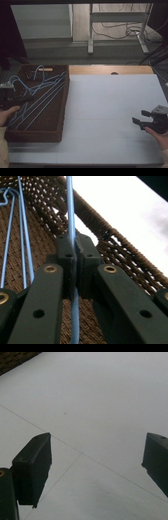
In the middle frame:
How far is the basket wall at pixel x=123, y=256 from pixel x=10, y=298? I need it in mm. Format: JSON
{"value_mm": 182}
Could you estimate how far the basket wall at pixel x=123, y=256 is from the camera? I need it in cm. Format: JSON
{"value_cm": 22.0}
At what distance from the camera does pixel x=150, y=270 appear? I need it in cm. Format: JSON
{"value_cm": 20.0}
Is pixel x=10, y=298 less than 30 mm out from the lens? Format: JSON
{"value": false}
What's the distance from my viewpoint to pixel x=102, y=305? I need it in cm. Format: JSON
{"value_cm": 8.0}
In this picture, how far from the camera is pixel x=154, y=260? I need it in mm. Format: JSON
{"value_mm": 409}
